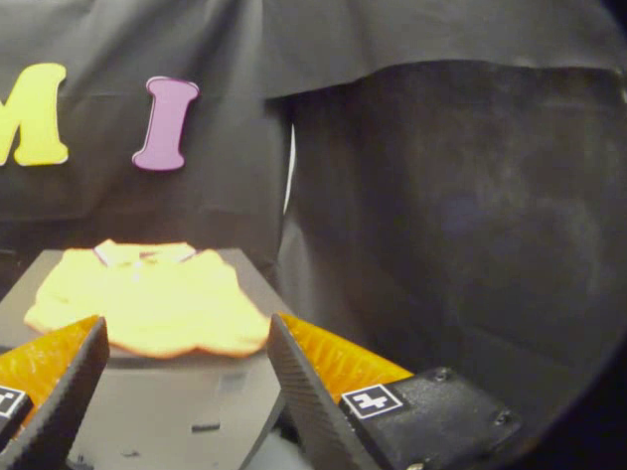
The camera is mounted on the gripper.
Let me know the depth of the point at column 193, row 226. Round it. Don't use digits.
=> Eighty-five centimetres
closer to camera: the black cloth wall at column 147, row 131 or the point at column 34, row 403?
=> The point at column 34, row 403
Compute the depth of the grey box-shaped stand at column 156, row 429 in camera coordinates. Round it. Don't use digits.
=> Thirty-one centimetres
